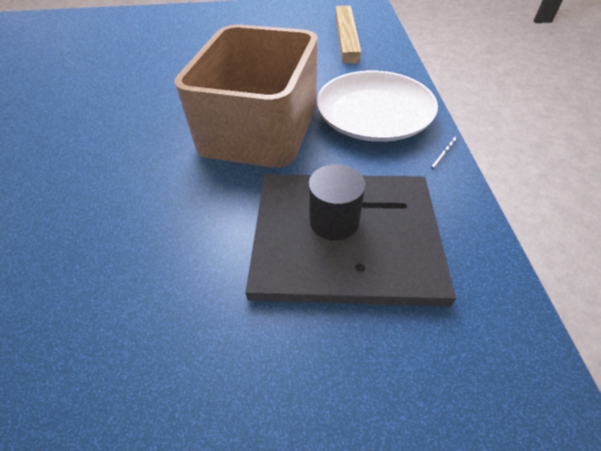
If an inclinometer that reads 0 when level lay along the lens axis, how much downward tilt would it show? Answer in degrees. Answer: 51
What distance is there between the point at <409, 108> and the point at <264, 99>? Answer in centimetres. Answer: 22.8
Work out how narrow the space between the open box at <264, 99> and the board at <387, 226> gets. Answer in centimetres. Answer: 2.7
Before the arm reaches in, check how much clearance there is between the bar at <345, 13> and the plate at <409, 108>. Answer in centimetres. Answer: 6.7
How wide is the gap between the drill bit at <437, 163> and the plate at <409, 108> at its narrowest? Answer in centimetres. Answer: 3.4
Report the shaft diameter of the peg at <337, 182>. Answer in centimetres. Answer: 4.9
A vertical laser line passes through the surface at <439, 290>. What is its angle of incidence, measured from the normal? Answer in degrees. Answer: 0
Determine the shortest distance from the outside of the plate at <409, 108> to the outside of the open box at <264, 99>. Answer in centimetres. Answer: 0.4
